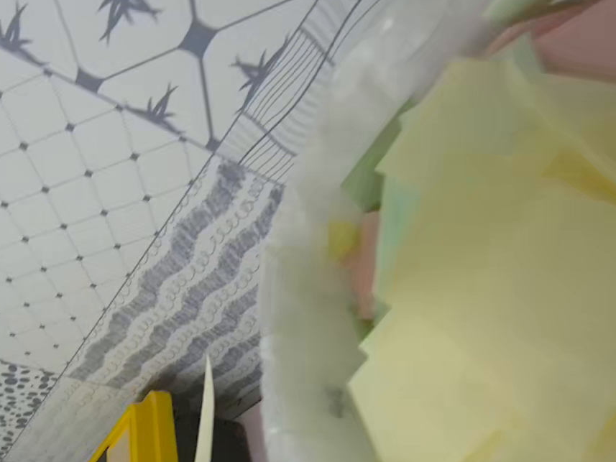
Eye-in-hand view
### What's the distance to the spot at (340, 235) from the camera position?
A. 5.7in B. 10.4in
B. 10.4in

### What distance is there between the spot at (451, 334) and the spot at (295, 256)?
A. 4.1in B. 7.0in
A. 4.1in

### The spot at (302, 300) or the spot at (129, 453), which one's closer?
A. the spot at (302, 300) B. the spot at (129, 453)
A. the spot at (302, 300)

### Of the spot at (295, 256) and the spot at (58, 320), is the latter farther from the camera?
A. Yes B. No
A. Yes

